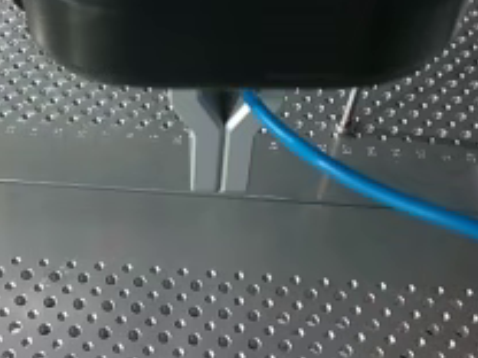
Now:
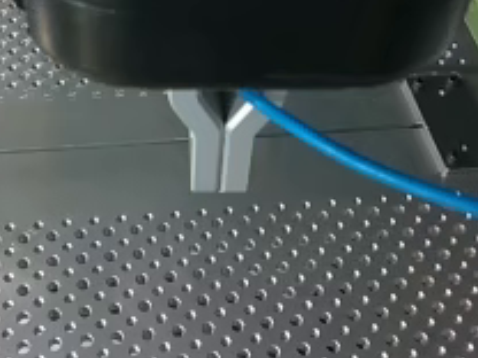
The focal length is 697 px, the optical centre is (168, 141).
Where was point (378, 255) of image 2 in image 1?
[423, 352]
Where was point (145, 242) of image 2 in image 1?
[175, 298]
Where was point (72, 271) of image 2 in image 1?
[95, 318]
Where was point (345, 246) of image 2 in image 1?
[389, 336]
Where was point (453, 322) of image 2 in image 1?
out of view
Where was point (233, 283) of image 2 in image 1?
[259, 357]
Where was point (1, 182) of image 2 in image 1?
[44, 215]
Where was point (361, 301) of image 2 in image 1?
out of view
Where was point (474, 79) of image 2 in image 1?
out of view
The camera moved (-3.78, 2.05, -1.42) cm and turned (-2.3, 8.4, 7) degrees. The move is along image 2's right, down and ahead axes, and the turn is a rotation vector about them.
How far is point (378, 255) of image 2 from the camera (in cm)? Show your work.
Same point in image 1: (423, 352)
Lens distortion: small
Corrected for the turn = (423, 352) rotated by (2.3, -8.4, -7) degrees = (331, 289)
Disparity in x = 331 - 378 = -47 px
Pixels from centre = 331 - 168 = 163 px
Depth = (focal length * move right - pixels from centre * move ahead) / disparity = (697 * (-3.78) - 163 * (-1.42)) / (-47) = (-2634.66 - (-231.46)) / (-47) = -2403.2 / (-47) = 51.1 cm
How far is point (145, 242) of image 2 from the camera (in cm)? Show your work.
Same point in image 1: (175, 298)
Lens distortion: small
Corrected for the turn = (175, 298) rotated by (2.3, -8.4, -7) degrees = (90, 274)
Disparity in x = 90 - 145 = -55 px
Pixels from centre = 90 - 168 = -78 px
Depth = (focal length * move right - pixels from centre * move ahead) / disparity = (697 * (-3.78) - (-78) * (-1.42)) / (-55) = (-2634.66 - 110.76) / (-55) = -2745.42 / (-55) = 49.9 cm
